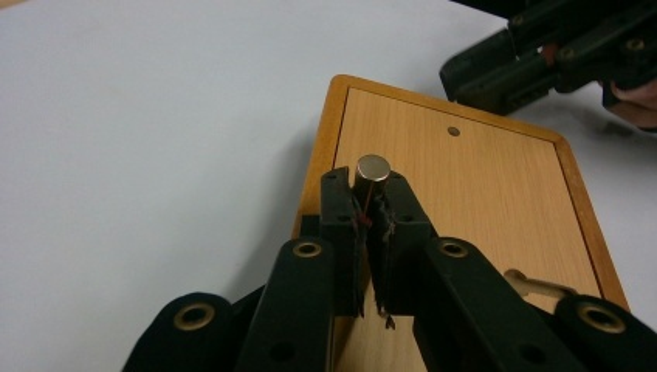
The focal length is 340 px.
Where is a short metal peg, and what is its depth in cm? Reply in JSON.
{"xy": [372, 171], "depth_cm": 8.5}
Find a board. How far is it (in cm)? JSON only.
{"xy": [479, 192], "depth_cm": 12.7}
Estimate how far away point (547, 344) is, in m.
0.045
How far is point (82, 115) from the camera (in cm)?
18.4
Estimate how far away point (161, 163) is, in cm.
17.0
